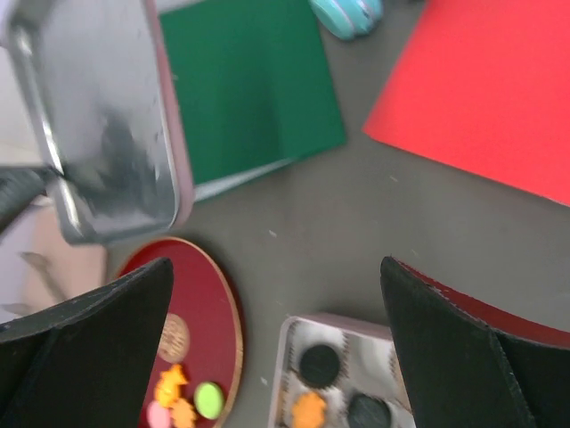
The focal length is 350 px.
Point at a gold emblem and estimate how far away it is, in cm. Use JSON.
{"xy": [175, 338], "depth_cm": 52.2}
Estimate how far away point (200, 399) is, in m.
0.468
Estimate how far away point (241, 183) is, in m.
0.502
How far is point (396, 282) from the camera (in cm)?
13.1
